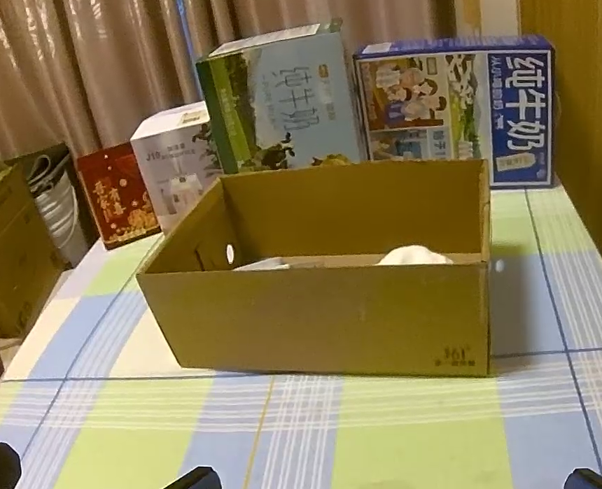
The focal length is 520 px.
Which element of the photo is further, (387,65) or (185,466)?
(387,65)

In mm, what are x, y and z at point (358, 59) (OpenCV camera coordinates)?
(73, -267, 716)

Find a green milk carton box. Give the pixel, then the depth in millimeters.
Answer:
(283,101), 718 millimeters

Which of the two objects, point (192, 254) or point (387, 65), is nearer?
point (192, 254)

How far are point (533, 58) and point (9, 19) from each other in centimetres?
181.2

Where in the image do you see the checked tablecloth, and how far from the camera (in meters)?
[414, 465], 0.395 meters

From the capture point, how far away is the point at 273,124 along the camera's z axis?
0.739 metres

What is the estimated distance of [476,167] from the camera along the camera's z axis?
0.564 meters

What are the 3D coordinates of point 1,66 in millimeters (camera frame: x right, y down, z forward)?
(-1183, -740, 1728)

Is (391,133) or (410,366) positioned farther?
(391,133)

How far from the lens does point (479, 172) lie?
565 mm

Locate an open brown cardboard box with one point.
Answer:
[325,318]

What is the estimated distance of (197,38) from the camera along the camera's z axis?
5.092 ft

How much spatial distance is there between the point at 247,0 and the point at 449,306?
1394 mm

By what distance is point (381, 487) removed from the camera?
0.384 metres

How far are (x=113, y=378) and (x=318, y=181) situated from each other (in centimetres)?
33.8

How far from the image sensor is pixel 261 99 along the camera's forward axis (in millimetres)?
720

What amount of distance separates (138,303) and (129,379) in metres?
0.154

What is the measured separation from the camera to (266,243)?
708 mm

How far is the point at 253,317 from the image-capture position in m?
0.492
